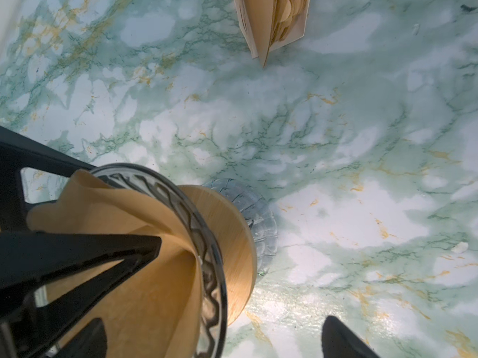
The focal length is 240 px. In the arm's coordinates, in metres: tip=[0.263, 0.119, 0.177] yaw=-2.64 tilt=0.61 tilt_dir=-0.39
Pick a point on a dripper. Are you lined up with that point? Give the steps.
Dripper: pixel (215, 293)
Going straight down, the gripper lands at: (211, 329)
Gap right in the picture ≈ 0.002 m
Gap up in the picture ≈ 0.014 m
Picture right, in the arm's axes = (cos(yaw), sin(yaw)) = (cos(-2.64), sin(-2.64)) = (-0.877, -0.481)
Picture up, in the arm's axes = (-sin(yaw), cos(yaw)) = (0.481, -0.877)
Move = gap right * picture right + gap up * picture up = 0.002 * (-0.877, -0.481) + 0.014 * (0.481, -0.877) = (0.005, -0.013) m
Target = tip + move = (0.263, 0.119) + (0.005, -0.013) = (0.268, 0.106) m
Distance to move = sqrt(0.005^2 + (-0.013)^2) = 0.014 m
Lined up (within 0.02 m)? 0.014 < 0.02, so yes
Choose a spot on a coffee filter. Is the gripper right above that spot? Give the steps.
Coffee filter: pixel (147, 319)
Going straight down, the gripper lands at: (211, 329)
Gap right in the picture ≈ -0.052 m
Gap up in the picture ≈ -0.017 m (measured parallel to the ground, though from here the point appears above the landing spot)
Picture right, in the arm's axes = (cos(yaw), sin(yaw)) = (cos(-2.64), sin(-2.64)) = (-0.877, -0.481)
Picture up, in the arm's axes = (-sin(yaw), cos(yaw)) = (0.481, -0.877)
Move = gap right * picture right + gap up * picture up = -0.052 * (-0.877, -0.481) + (-0.017) * (0.481, -0.877) = (0.037, 0.040) m
Target = tip + move = (0.263, 0.119) + (0.037, 0.040) = (0.300, 0.159) m
Distance to move = sqrt(0.037^2 + 0.040^2) = 0.054 m
Lined up (within 0.02 m)? 0.054 >= 0.02, so no
